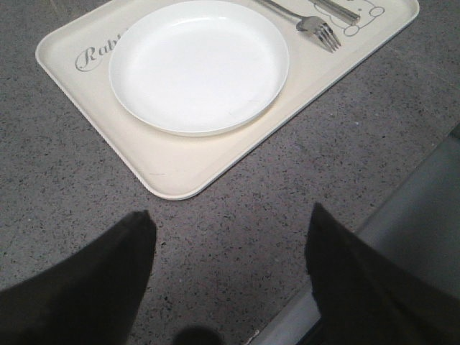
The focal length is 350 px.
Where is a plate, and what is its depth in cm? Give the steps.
Pixel: (198, 67)
Endpoints: (109, 67), (288, 67)
Size in the image = 288 - 109 = 179 px
Real size: about 18.3 cm
Distance from the camera = focal length * real size / size in the image = 350 * 18.3 / 179 = 35.8 cm
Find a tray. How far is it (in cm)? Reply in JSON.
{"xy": [175, 165], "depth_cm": 32.3}
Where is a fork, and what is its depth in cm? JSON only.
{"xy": [312, 24], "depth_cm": 39.4}
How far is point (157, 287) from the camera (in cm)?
27.2
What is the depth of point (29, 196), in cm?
31.5
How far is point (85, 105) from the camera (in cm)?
36.3
